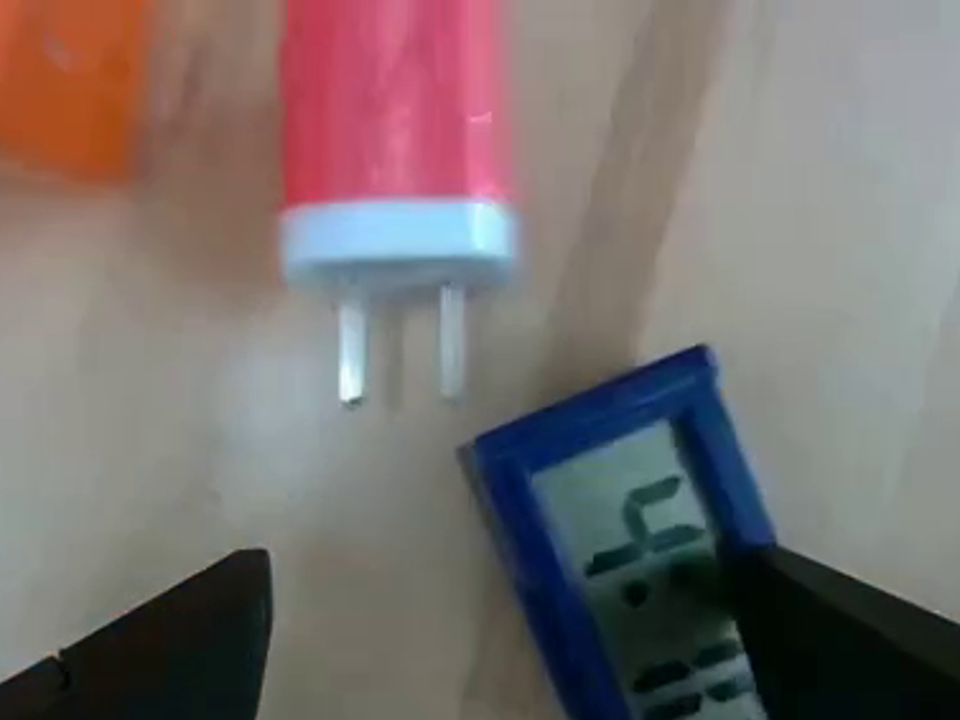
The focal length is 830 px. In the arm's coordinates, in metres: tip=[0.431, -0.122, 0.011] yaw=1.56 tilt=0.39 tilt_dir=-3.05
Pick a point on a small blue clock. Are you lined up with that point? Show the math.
Small blue clock: pixel (678, 604)
Spot straight below the gripper: (526, 587)
Error right in the picture ≈ 0.021 m
Error up in the picture ≈ -0.002 m
Picture right, in the arm's axes = (cos(yaw), sin(yaw)) = (cos(1.56), sin(1.56)) = (0.011, 1.000)
Picture up, in the arm's axes = (-sin(yaw), cos(yaw)) = (-1.000, 0.011)
Move = error right · picture right + error up · picture up = 0.021 · (0.011, 1.000) + (-0.002) · (-1.000, 0.011) = (0.002, 0.021) m
New position = tip + move = (0.431, -0.122) + (0.002, 0.021) = (0.433, -0.101) m
Distance to move = √(0.002² + 0.021²) = 0.021 m
Lined up (within 0.02 m)? 0.021 ≥ 0.02, so no
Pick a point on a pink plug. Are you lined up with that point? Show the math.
Pink plug: pixel (395, 148)
Spot straight below the gripper: (526, 587)
Error right in the picture ≈ -0.017 m
Error up in the picture ≈ 0.056 m
Picture right, in the arm's axes = (cos(yaw), sin(yaw)) = (cos(1.56), sin(1.56)) = (0.011, 1.000)
Picture up, in the arm's axes = (-sin(yaw), cos(yaw)) = (-1.000, 0.011)
Move = error right · picture right + error up · picture up = -0.017 · (0.011, 1.000) + 0.056 · (-1.000, 0.011) = (-0.056, -0.016) m
New position = tip + move = (0.431, -0.122) + (-0.056, -0.016) = (0.375, -0.138) m
Distance to move = √((-0.056)² + (-0.016)²) = 0.058 m
Lined up (within 0.02 m)? 0.058 ≥ 0.02, so no
